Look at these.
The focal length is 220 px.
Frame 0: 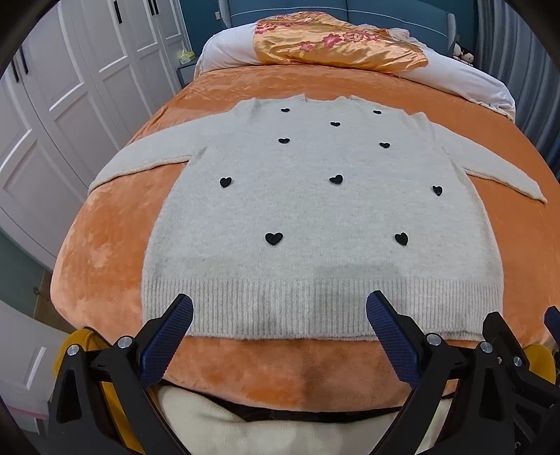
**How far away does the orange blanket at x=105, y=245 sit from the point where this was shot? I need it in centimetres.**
Roughly 27.8 cm

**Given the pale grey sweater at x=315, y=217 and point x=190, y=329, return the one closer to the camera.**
Point x=190, y=329

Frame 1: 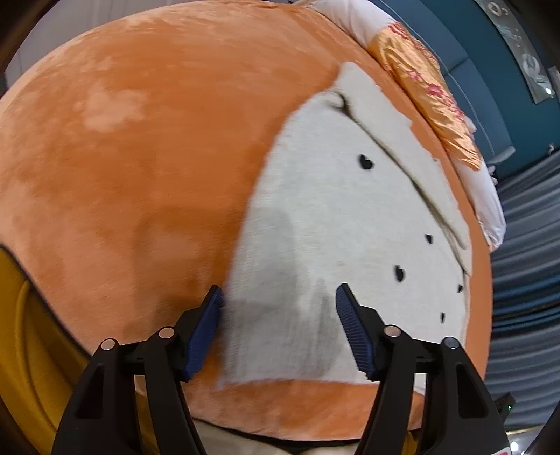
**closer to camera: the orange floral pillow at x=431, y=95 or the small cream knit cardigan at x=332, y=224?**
The small cream knit cardigan

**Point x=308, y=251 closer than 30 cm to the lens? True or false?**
True

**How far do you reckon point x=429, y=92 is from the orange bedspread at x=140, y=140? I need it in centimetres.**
Roughly 100.4 cm

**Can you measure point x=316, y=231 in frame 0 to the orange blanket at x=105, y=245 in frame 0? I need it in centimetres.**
Roughly 34.1 cm

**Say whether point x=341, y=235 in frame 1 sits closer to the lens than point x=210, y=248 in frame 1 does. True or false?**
False

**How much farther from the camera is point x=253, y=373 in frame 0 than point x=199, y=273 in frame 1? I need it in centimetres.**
7.0 cm

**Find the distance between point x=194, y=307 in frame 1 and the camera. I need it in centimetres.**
Roughly 10.4 cm

